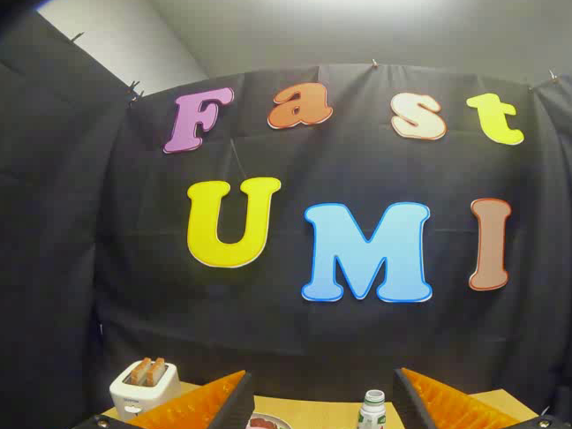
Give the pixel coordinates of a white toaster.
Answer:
[144,385]

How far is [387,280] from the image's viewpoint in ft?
2.282

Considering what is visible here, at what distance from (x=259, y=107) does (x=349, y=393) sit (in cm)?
107.7

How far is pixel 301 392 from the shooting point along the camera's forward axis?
682mm

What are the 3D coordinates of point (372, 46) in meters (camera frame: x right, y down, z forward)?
(0.484, -1.282, 1.512)

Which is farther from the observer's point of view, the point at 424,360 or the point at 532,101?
the point at 532,101

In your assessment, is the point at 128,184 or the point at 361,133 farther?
the point at 128,184

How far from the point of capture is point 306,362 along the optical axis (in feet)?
2.293

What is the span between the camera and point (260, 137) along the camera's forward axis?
0.908 meters

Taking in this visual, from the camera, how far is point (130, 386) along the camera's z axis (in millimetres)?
433

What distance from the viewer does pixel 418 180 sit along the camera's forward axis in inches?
29.50

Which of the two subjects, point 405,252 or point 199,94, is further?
point 199,94

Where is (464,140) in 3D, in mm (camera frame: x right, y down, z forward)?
(531, -288, 749)

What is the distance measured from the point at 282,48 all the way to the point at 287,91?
3.699ft

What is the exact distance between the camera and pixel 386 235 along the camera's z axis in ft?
2.373

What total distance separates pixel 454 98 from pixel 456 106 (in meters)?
0.042

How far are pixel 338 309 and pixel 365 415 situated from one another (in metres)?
0.347

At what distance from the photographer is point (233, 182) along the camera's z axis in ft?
2.912
